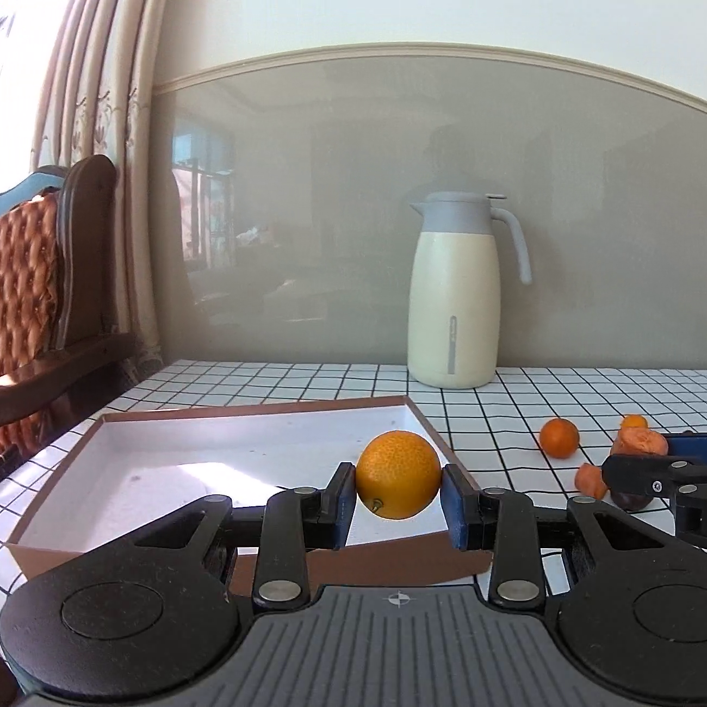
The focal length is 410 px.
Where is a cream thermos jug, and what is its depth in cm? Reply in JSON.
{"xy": [455, 271], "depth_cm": 51.2}
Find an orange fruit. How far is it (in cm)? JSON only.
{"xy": [398, 477], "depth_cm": 13.6}
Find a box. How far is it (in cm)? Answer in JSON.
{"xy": [135, 467], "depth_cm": 32.7}
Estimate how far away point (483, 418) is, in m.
0.47
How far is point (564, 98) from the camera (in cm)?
53.5
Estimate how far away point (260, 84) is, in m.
0.55
